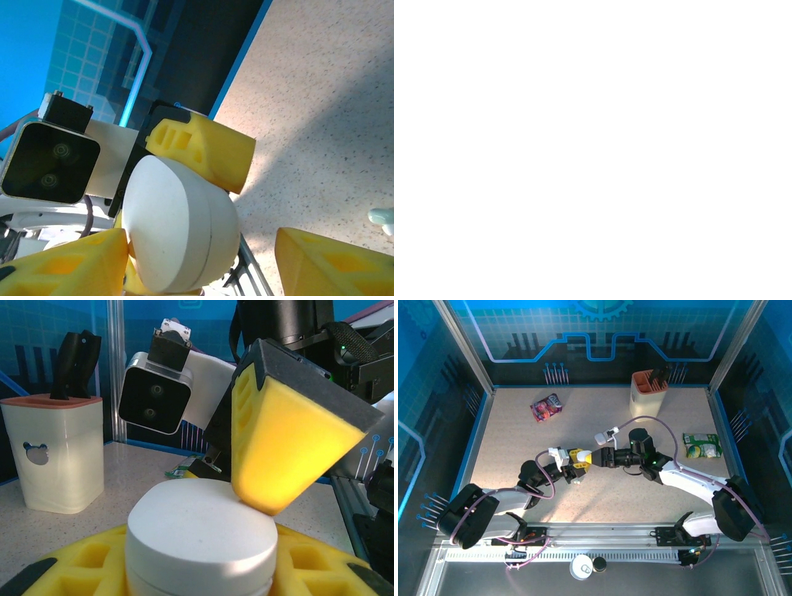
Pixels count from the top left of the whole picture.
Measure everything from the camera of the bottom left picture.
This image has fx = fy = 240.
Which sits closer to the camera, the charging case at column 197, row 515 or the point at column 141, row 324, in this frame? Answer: The charging case at column 197, row 515 sits closer.
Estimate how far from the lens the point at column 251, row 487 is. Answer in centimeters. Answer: Maybe 7.0 cm.
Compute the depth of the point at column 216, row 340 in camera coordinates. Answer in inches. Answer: Somewhere near 27.7 in.
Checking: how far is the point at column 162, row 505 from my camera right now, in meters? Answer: Estimated at 0.065 m.
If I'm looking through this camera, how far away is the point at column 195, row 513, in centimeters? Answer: About 6.2 cm.
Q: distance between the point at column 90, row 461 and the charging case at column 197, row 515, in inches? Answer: Estimated: 17.6 in.
